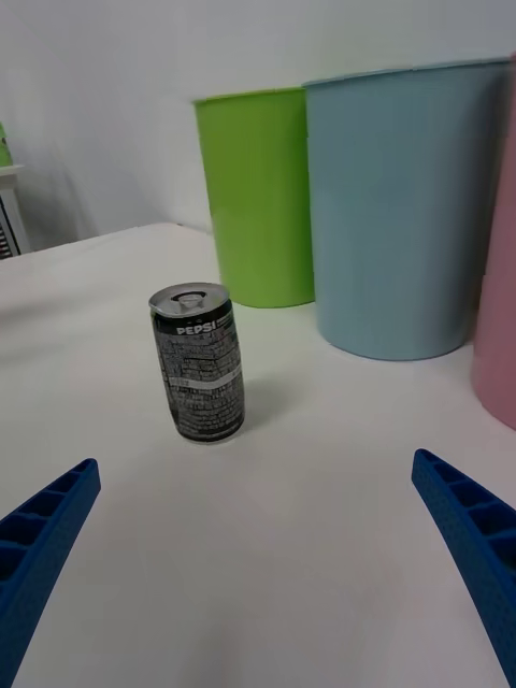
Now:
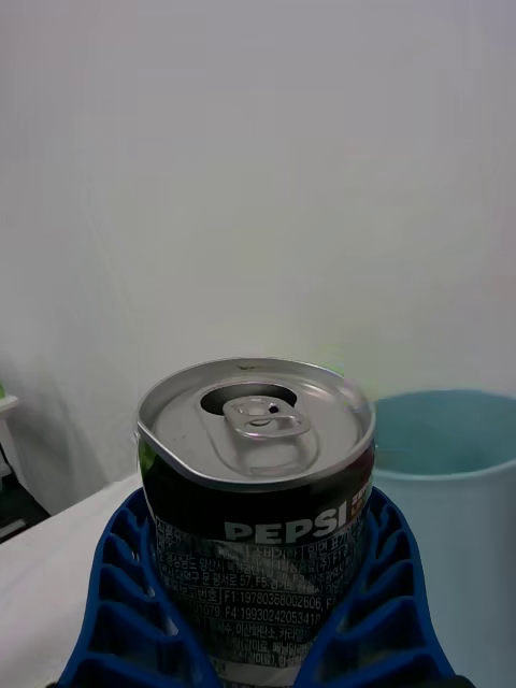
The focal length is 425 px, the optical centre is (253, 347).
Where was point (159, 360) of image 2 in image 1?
[162, 105]
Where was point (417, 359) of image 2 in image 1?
[418, 49]
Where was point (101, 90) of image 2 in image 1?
out of view
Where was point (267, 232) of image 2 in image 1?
out of view
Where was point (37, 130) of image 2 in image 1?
out of view
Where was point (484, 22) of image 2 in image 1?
out of view
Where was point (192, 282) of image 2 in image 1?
out of view
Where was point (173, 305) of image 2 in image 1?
[179, 26]
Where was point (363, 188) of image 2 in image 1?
out of view
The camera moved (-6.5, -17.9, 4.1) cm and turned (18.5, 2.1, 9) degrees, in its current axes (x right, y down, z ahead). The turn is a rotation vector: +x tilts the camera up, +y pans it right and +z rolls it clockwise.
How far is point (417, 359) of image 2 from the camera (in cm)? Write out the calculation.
Match in image 1: (418, 49)
Lens distortion: too large to triangulate
Depth by eye: about 44.7 cm
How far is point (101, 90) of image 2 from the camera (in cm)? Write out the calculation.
Match in image 1: out of view, so can't triangulate
Depth by eye: about 71.6 cm
